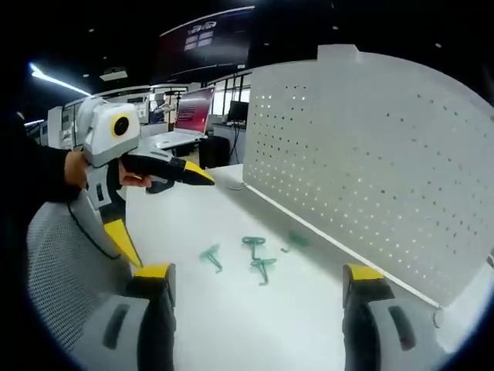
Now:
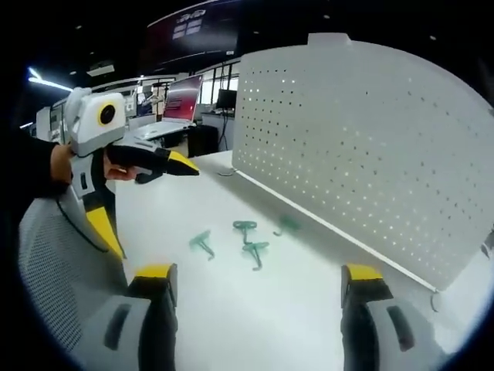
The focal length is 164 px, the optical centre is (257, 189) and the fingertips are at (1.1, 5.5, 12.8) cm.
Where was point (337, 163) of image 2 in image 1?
[346, 182]
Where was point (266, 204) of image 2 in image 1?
[275, 220]
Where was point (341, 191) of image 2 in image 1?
[349, 209]
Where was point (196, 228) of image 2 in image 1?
[206, 241]
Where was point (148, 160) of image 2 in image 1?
[163, 169]
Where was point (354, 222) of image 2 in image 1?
[361, 240]
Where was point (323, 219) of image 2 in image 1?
[331, 237]
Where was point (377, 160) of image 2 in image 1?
[384, 179]
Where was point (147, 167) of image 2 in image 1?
[163, 176]
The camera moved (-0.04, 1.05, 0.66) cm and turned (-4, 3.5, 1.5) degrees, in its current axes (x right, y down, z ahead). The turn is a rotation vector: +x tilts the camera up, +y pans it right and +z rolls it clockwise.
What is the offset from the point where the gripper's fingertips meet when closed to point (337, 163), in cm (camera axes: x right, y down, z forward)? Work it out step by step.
Match in image 1: (346, 182)
Lens distortion: too large to triangulate
Depth by eye ≈ 27.7 cm
Right of the camera ≈ 15.1 cm
Down from the camera ≈ -4.9 cm
Offset = (right, down, depth) - fingertips = (15.1, -4.9, 27.7) - (1.1, 5.5, 12.8) = (14.0, -10.4, 14.9) cm
Between the fingers? no
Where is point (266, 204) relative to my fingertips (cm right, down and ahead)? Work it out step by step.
Match in image 1: (275, 220)
Lens distortion: small
Without the rotation = (275, 220) rotated by (4, -3.5, -1.5) degrees = (265, 208)
Parallax in y = 208 - 204 = 4 px, too small to triangulate
Depth by eye ≈ 38.3 cm
Right of the camera ≈ 2.3 cm
Down from the camera ≈ 3.5 cm
Offset = (right, down, depth) - fingertips = (2.3, 3.5, 38.3) - (1.1, 5.5, 12.8) = (1.2, -2.0, 25.5) cm
Between the fingers? no
